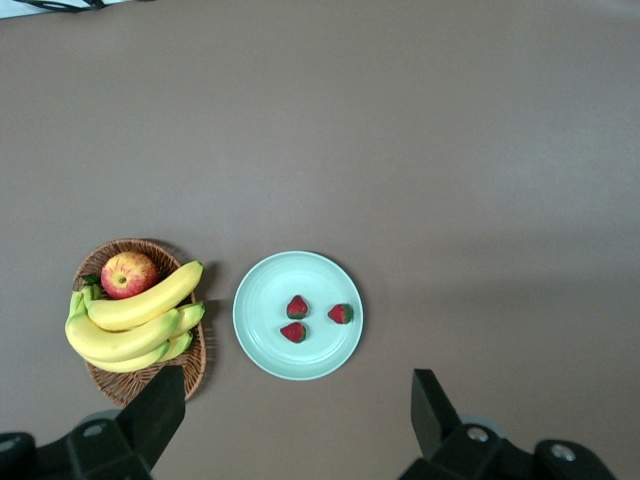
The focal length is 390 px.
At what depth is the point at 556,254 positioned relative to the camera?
0.57m

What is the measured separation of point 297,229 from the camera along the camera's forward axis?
59.9 centimetres

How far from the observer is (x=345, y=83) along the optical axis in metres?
0.58

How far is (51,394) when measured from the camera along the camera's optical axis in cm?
65.8

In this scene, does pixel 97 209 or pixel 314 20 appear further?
pixel 97 209

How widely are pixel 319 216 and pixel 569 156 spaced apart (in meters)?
0.37

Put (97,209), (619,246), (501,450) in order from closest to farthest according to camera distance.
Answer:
1. (501,450)
2. (619,246)
3. (97,209)

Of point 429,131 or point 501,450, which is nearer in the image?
point 501,450

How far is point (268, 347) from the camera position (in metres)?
0.61

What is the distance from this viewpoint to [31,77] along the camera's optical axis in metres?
0.62

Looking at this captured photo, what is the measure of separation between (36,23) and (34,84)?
0.09 meters

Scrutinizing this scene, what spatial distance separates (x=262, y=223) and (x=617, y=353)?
1.854ft

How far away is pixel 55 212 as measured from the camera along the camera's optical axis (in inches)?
24.92

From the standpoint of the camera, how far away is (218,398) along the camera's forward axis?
63.2cm

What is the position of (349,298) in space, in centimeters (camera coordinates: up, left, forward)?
(-8.2, -4.0, 58.8)

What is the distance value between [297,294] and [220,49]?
393 mm

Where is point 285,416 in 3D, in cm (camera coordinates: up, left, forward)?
(-27.8, 6.1, 62.3)
